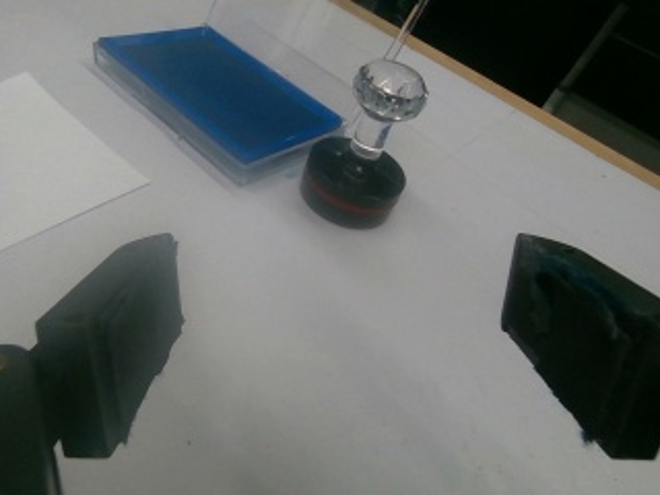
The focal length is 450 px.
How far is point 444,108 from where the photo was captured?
1.229 feet

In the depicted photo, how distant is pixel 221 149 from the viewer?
22.5 cm

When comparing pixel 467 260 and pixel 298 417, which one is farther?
pixel 467 260

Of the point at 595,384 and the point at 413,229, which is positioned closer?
the point at 595,384

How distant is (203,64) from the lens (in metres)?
0.28

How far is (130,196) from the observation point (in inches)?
7.89

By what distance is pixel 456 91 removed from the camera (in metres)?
0.41

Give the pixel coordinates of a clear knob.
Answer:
(390, 91)

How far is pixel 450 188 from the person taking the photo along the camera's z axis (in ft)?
0.95

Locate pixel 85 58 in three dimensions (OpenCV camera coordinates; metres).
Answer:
(-0.152, -0.117, 0.269)

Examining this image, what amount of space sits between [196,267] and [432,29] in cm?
193.4

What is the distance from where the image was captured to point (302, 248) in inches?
8.32

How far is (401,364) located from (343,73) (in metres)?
0.26

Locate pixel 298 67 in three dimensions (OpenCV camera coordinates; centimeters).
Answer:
(-2.5, -14.1, 34.8)

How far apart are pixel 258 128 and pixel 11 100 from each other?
12.7 cm

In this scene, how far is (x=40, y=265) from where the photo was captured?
16.2 cm

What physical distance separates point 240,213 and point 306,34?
0.847 feet
